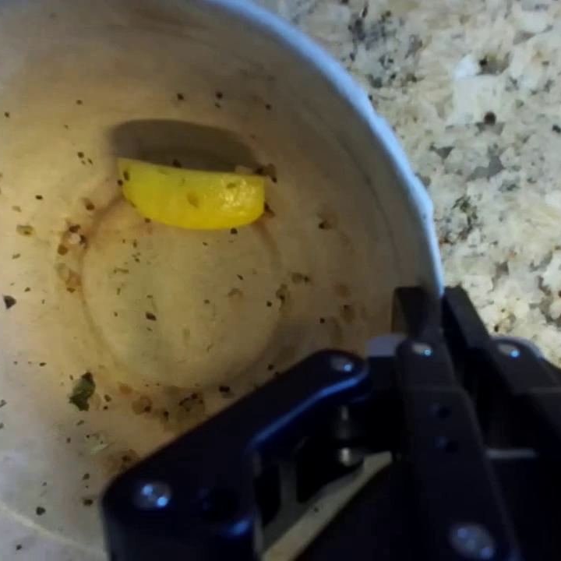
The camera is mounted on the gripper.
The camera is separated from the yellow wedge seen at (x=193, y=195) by 200 mm.
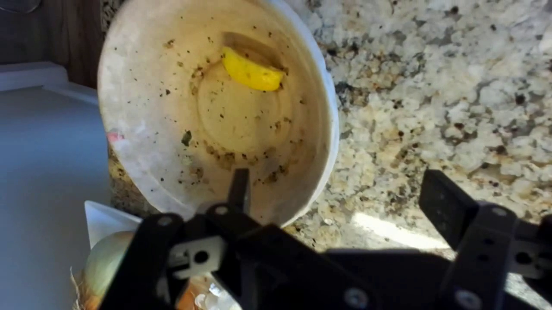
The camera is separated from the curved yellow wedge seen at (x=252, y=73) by 255 mm.
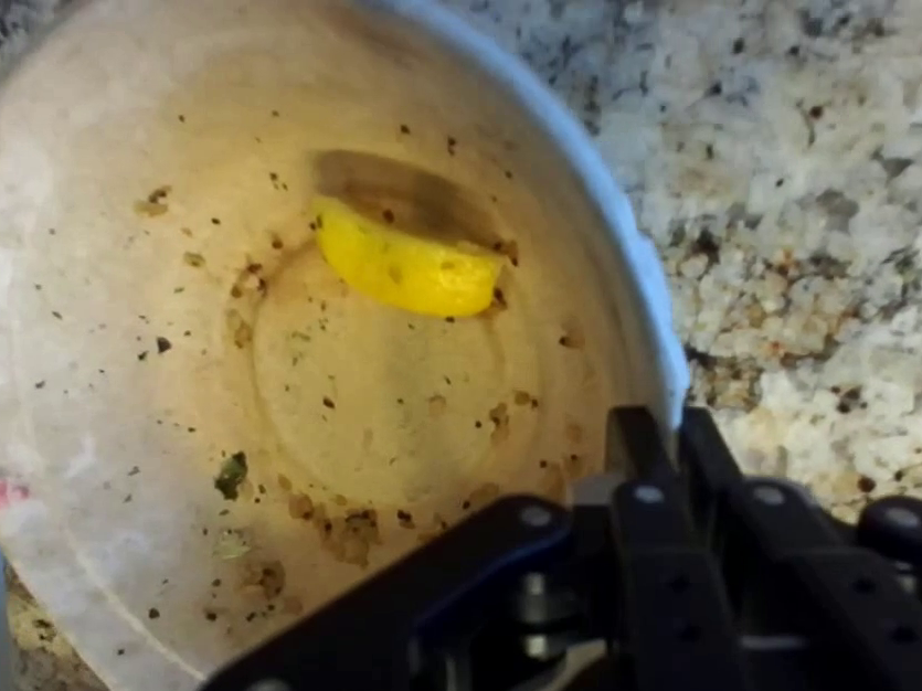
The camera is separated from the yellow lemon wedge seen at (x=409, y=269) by 210 mm.
